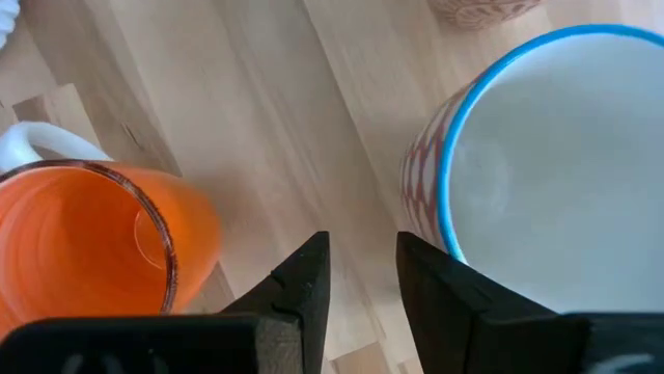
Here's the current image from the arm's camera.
**Question:** Swiping the white handle located at x=28, y=134 toward the gripper: right or left, from the camera's view?
**Answer:** Right

**Question:** Suppose another picture is butted against this photo's right edge. Is the white handle located at x=28, y=134 nearer that shared border than the opposite edge?
**Answer:** No

